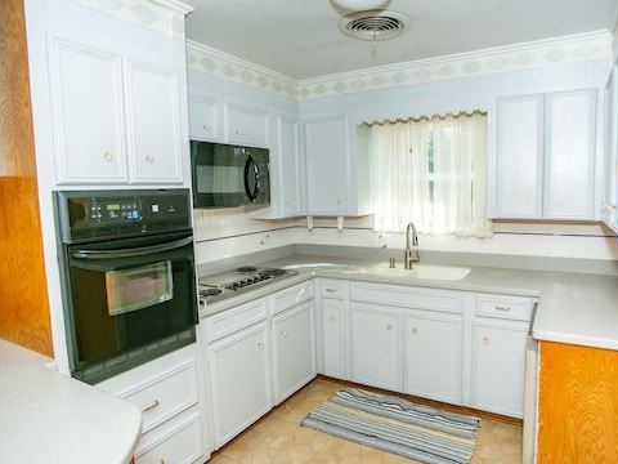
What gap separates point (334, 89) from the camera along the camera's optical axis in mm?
3409

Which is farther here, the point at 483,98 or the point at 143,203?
the point at 483,98

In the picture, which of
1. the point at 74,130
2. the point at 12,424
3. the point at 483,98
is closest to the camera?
the point at 12,424

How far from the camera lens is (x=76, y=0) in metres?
1.78

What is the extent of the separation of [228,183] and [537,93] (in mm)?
2057

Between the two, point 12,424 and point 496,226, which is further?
point 496,226

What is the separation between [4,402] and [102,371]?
1.39 feet

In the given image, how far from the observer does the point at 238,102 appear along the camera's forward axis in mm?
2951

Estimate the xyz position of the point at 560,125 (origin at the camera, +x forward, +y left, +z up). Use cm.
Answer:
(251, -157, 66)

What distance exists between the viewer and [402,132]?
3.33 meters

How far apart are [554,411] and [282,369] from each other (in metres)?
1.74

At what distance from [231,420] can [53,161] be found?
5.57 ft

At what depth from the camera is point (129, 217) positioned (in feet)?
6.26

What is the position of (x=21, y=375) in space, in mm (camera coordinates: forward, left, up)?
(1658, 1050, -527)

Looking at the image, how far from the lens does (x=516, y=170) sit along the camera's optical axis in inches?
106

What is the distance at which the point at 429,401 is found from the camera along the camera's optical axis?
2.91 meters

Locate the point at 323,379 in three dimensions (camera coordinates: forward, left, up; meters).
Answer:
(3.35, -0.12, -1.17)

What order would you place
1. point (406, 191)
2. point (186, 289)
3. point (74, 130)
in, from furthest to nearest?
point (406, 191) → point (186, 289) → point (74, 130)

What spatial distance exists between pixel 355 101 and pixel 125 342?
7.74 ft

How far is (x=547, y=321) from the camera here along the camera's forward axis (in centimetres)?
184

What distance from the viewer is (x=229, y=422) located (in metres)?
2.54

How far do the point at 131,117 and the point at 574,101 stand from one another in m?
2.48

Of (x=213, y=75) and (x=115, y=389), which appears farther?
(x=213, y=75)
